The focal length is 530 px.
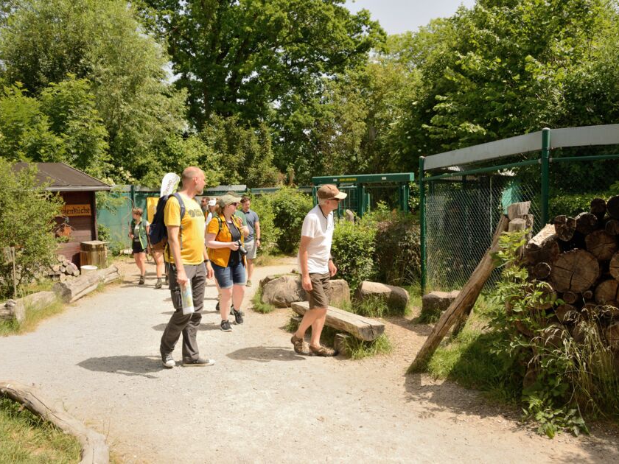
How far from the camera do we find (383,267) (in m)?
9.65

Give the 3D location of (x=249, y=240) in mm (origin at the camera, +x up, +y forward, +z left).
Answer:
(-146, 9183, 1032)

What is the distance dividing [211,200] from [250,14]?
862 inches

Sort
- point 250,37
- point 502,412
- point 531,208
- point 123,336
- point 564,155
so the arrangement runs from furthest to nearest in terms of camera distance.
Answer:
point 250,37
point 564,155
point 531,208
point 123,336
point 502,412

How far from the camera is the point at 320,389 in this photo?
5.00 meters

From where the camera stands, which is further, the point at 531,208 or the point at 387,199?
the point at 387,199

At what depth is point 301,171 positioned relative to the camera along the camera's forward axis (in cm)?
3162

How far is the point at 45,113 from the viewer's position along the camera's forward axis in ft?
60.0

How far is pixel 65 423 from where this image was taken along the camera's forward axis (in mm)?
3803

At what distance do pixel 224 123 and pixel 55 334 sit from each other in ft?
68.3

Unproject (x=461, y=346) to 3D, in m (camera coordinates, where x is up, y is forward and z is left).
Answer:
(-1.24, 5.75, -1.65)

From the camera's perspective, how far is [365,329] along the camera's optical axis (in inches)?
231

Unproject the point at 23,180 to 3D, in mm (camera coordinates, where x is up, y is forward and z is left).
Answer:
(927, 9713, 5163)

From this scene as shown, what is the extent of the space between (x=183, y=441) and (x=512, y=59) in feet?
43.3

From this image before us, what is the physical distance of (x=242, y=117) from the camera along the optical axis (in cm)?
3087

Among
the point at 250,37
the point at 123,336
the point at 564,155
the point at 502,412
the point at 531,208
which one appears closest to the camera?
the point at 502,412

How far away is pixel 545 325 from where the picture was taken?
4494 millimetres

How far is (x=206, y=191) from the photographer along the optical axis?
22984 millimetres

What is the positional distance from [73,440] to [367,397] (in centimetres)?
244

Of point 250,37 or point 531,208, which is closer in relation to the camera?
point 531,208

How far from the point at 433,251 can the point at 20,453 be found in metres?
6.80

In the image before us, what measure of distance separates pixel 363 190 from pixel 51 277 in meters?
10.1
